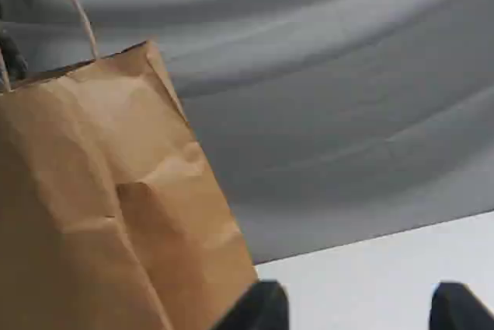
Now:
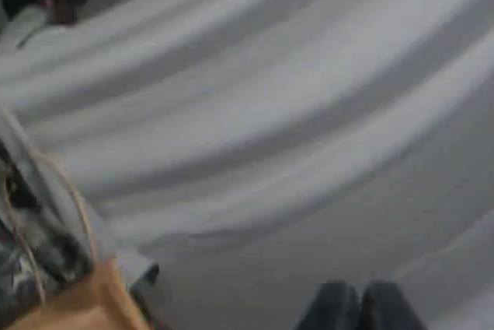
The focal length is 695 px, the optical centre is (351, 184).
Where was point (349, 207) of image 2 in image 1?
[312, 76]
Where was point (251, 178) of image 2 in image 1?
[216, 24]
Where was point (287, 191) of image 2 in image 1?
[251, 45]
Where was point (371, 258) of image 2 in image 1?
[323, 132]
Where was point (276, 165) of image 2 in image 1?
[244, 16]
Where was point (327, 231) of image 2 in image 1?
[284, 96]
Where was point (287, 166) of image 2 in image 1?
[255, 20]
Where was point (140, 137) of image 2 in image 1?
out of view
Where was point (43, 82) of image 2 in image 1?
out of view
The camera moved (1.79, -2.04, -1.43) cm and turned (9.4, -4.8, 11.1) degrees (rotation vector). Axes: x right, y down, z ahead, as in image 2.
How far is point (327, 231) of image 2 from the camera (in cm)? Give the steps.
Match in image 1: (284, 96)
Lens distortion: small
Corrected for the turn = (284, 96) rotated by (-9.4, 4.8, -11.1) degrees = (338, 219)
Disparity in y = 219 - 231 = -12 px
Pixels from centre = 219 - 184 = 35 px
Depth = (focal length * move down - pixels from centre * move ahead) / disparity = (695 * (-2.04) - 35 * (-1.43)) / (-12) = (-1417.8 - (-50.05)) / (-12) = -1367.75 / (-12) = 114.0 cm
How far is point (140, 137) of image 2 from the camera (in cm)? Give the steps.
Match in image 1: out of view, so can't triangulate
Depth: about 107.7 cm
